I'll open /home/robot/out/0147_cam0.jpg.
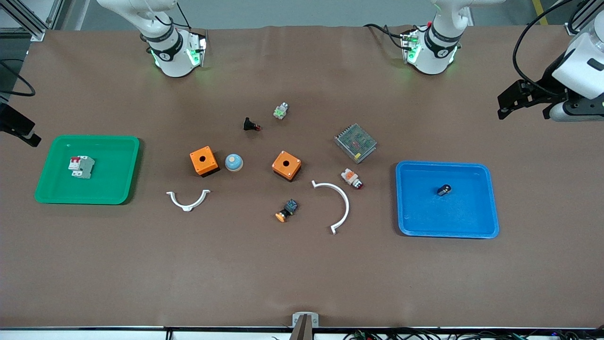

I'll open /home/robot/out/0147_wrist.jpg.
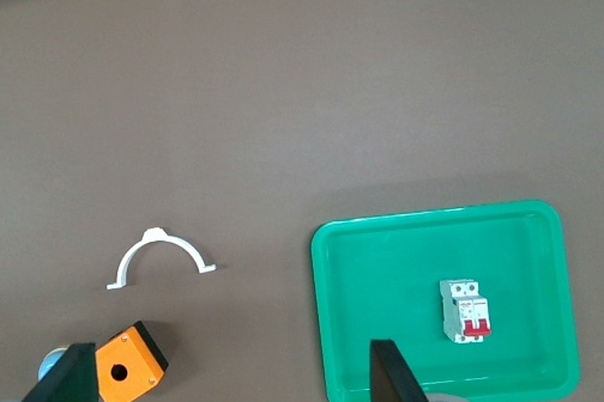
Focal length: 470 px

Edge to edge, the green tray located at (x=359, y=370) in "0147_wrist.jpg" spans 13 inches.
